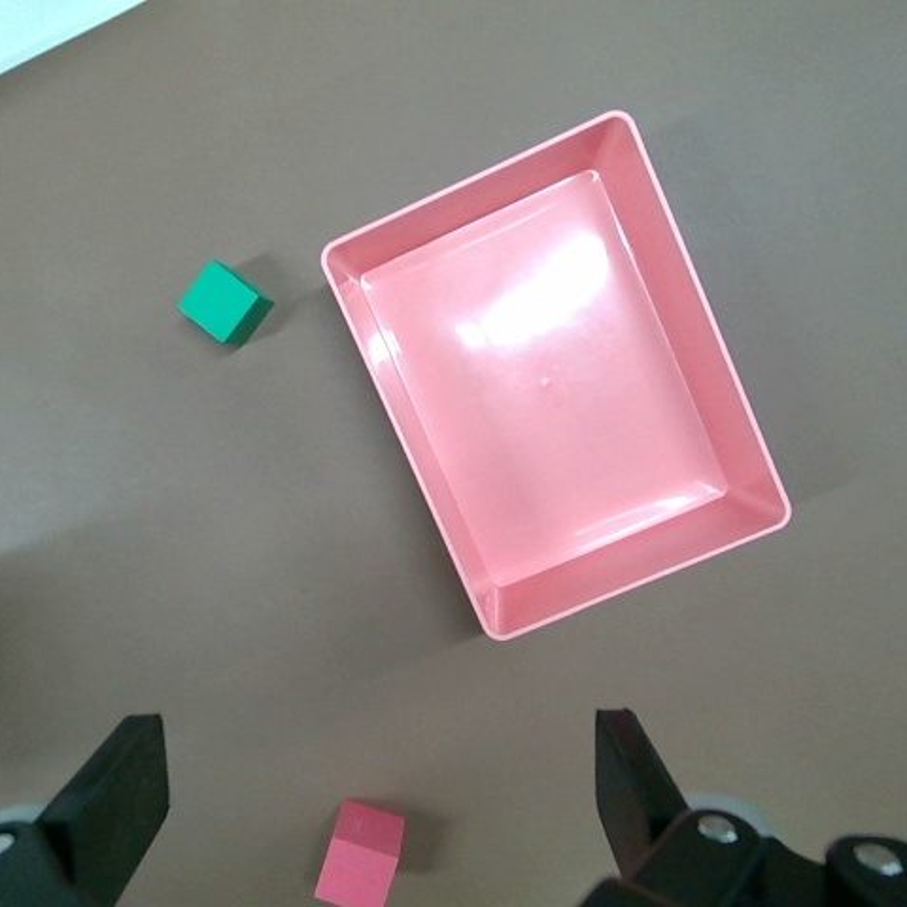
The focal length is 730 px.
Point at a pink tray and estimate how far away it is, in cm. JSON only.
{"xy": [528, 312], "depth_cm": 61.5}
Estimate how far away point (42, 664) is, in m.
0.68
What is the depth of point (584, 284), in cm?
60.9
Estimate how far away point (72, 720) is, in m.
0.69
